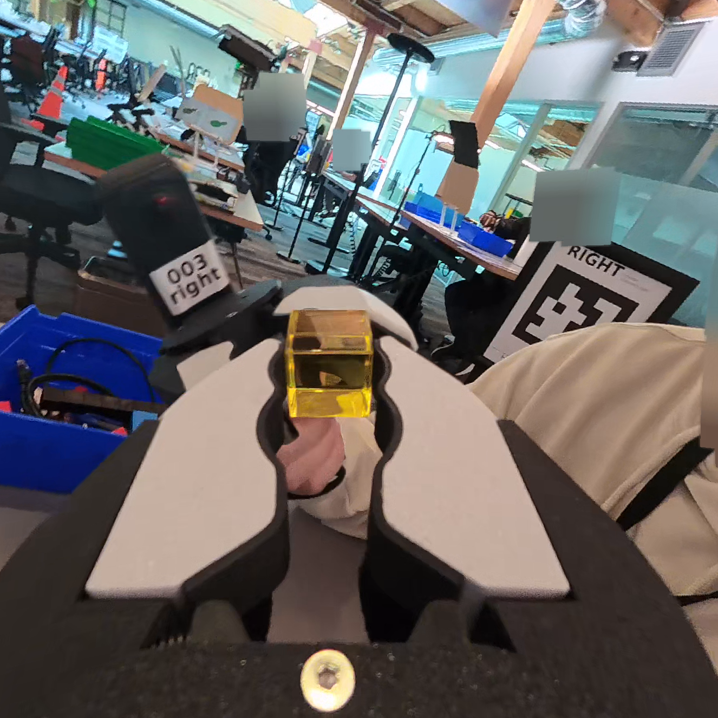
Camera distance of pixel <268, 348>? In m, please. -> Around 0.117 metres.
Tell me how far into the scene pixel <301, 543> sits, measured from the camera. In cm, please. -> Around 50.7 centimetres.
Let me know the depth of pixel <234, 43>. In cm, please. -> Around 230.8 centimetres.
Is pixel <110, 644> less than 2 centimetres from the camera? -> No.
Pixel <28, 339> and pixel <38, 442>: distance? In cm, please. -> Around 20.7 centimetres.
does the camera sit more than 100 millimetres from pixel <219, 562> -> No.
